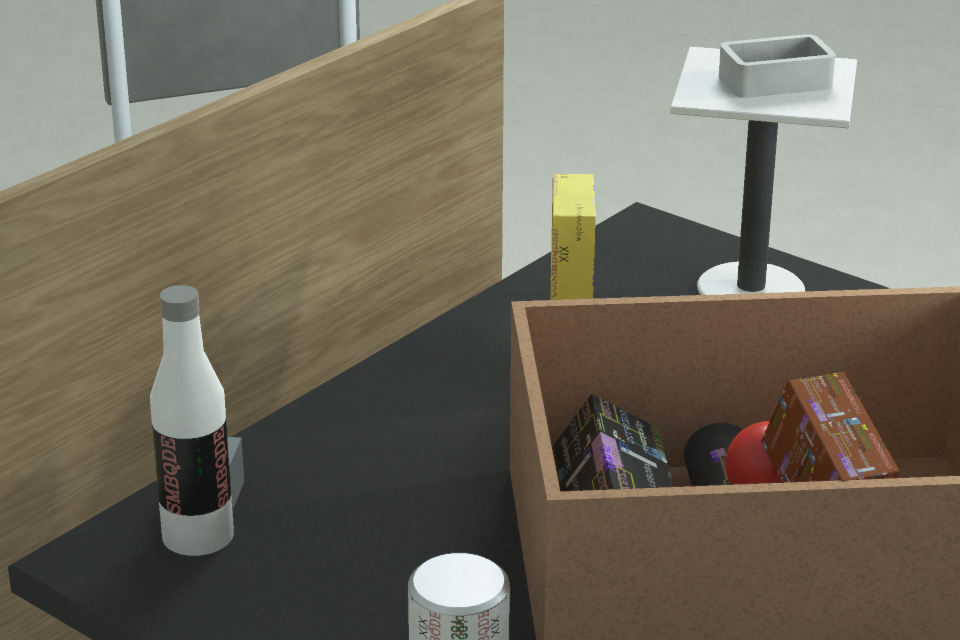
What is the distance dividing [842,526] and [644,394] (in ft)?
1.02

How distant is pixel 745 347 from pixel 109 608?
578 mm

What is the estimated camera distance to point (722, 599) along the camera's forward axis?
154.8 centimetres

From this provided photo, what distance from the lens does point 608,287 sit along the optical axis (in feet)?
7.01

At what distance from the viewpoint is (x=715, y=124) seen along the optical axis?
4.78 meters

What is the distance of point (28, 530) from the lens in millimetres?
2006

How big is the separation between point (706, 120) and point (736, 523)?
3360 mm

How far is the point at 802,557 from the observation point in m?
1.53

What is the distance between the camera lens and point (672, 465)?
1.83 m

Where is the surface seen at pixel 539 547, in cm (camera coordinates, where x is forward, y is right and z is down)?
(156.9, 4.5, 17.2)

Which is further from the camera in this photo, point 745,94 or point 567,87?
point 567,87

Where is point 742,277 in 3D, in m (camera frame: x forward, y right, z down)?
(2.108, 0.267, -0.043)

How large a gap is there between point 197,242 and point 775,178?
8.661ft

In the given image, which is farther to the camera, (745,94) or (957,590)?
(745,94)

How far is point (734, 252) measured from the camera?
7.234 ft

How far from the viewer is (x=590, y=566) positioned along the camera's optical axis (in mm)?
1524

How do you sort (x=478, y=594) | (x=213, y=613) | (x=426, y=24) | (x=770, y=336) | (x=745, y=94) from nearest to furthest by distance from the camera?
(x=478, y=594) < (x=213, y=613) < (x=770, y=336) < (x=745, y=94) < (x=426, y=24)
